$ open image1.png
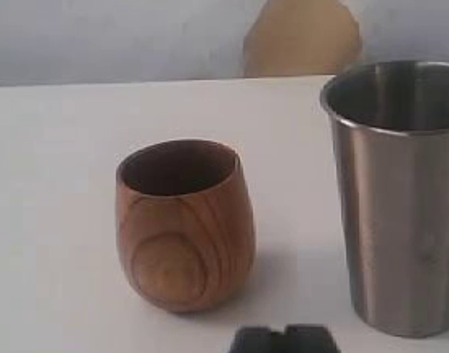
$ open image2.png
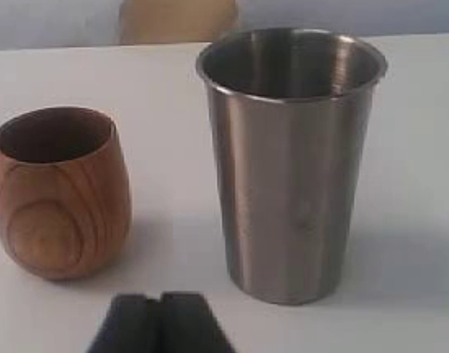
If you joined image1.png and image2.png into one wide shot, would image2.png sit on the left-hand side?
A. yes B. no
B. no
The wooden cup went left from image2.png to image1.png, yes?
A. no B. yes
A. no
